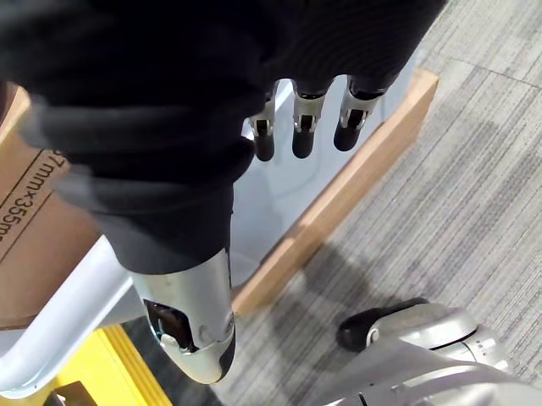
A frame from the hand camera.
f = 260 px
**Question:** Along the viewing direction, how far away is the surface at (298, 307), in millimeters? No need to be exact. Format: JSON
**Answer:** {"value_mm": 605}

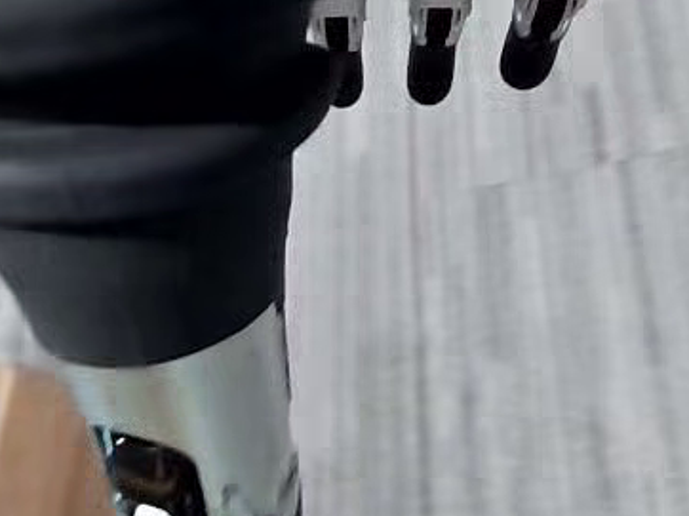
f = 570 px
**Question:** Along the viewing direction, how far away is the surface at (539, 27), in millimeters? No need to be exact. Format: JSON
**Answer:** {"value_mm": 145}

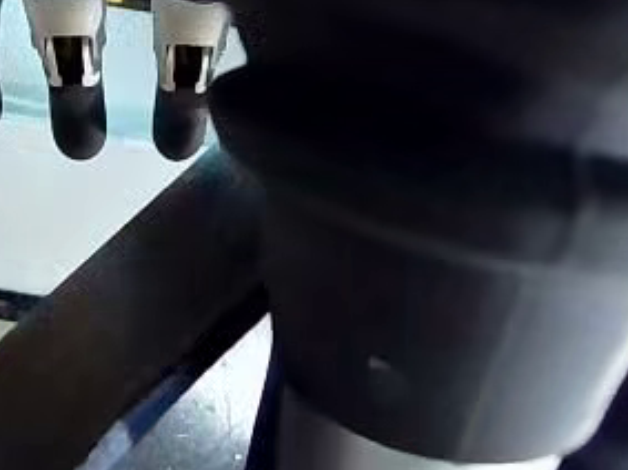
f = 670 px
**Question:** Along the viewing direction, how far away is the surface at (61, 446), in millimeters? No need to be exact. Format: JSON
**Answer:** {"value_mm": 92}

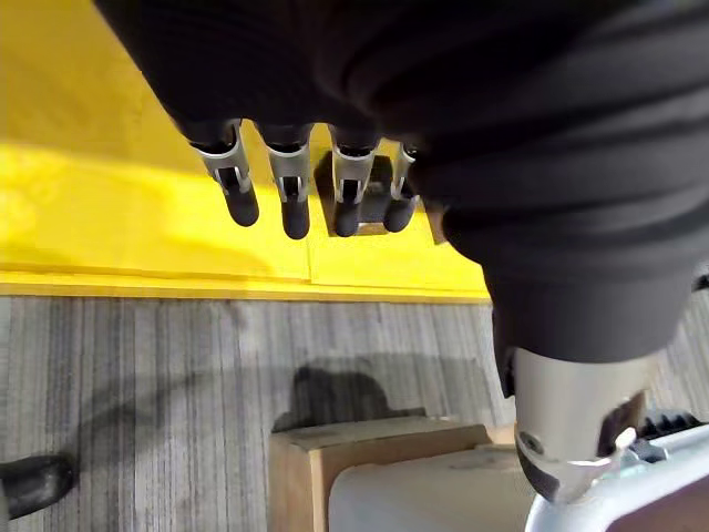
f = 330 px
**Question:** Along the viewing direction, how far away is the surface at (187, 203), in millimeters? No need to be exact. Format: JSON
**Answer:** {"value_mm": 405}

